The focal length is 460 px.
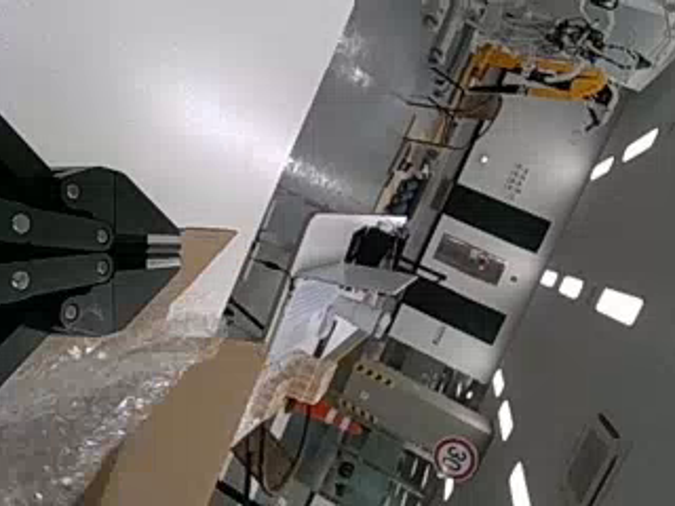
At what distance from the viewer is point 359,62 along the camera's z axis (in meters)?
3.009

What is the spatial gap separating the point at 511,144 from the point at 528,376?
4349mm

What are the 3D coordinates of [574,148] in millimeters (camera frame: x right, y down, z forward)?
(4414, -1945, 8193)

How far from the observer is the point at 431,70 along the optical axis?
4.306m

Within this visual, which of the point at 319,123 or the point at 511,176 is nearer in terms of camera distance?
the point at 319,123

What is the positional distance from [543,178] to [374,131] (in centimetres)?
589.1

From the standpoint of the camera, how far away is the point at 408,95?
403.9 cm

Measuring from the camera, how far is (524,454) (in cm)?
541.1

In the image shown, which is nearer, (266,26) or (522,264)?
(266,26)

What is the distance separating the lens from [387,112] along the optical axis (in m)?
3.786

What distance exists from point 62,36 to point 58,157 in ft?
0.226

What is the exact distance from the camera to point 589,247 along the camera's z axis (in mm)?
6561

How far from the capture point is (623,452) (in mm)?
3307

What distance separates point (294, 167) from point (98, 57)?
2.582m

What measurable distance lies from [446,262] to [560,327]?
9.845 ft

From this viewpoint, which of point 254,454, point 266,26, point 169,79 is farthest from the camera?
point 254,454

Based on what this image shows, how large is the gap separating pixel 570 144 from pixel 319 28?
9.052 metres

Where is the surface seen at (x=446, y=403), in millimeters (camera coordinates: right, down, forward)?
(1852, 2561, 7648)

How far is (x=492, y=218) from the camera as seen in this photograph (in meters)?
8.666

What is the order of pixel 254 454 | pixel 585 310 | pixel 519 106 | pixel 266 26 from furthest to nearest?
pixel 519 106, pixel 585 310, pixel 254 454, pixel 266 26

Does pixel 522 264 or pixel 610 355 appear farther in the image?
pixel 522 264

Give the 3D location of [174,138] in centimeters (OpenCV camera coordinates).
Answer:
(-12.8, -9.1, 36.6)

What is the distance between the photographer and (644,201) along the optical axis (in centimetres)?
516.7
